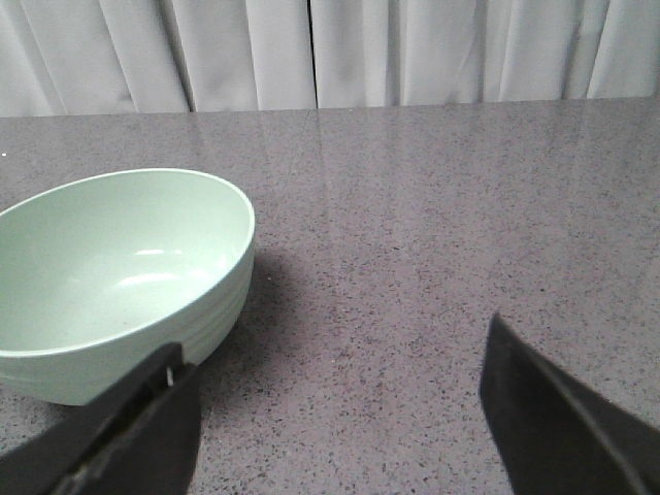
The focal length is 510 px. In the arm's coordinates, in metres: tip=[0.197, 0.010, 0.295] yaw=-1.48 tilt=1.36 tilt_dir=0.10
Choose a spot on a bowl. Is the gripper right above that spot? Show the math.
Bowl: pixel (113, 259)
Where the gripper would land: below the image
Error right in the image ≈ -0.193 m
Error up in the image ≈ 0.264 m
Image right, in the arm's axes = (cos(yaw), sin(yaw)) = (cos(-1.48), sin(-1.48)) = (0.091, -0.996)
Image up, in the arm's axes = (-sin(yaw), cos(yaw)) = (0.996, 0.091)
Move = error right * image right + error up * image up = -0.193 * (0.091, -0.996) + 0.264 * (0.996, 0.091) = (0.245, 0.216) m
New position = tip + move = (0.197, 0.010) + (0.245, 0.216) = (0.442, 0.226) m
Distance to move = sqrt(0.245^2 + 0.216^2) = 0.327 m
Lined up (within 0.02 m)? 0.327 >= 0.02, so no
